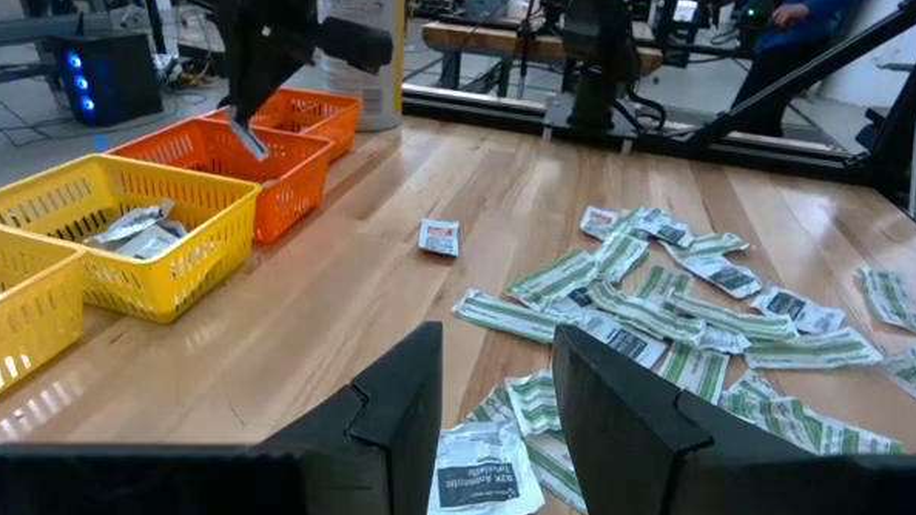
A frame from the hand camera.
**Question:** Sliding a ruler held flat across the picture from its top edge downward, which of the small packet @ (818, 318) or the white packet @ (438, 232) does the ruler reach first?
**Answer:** The white packet.

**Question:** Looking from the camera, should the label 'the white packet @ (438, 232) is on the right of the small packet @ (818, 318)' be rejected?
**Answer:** Yes.

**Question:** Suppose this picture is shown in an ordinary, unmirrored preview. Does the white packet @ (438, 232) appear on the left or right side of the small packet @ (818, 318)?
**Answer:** Left.

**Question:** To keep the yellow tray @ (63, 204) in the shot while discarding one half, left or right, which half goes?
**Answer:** Right.

